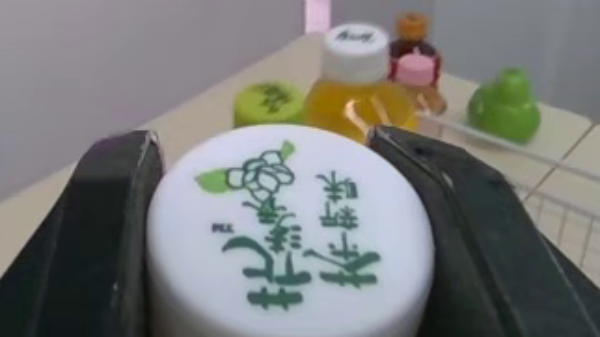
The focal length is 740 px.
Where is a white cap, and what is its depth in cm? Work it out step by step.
Position in the image: (291, 241)
Opposite edges: (150, 284), (429, 284)
Apparent span = 429 - 150 = 279 px
Actual span ≈ 2.8 cm
Depth = focal length * actual span / apparent span = 740 * 2.8 / 279 = 7.4 cm
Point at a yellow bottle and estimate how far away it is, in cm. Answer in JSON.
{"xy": [353, 97], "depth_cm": 34.3}
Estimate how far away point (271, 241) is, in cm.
7.5
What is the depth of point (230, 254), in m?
0.07
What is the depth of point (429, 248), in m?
0.07
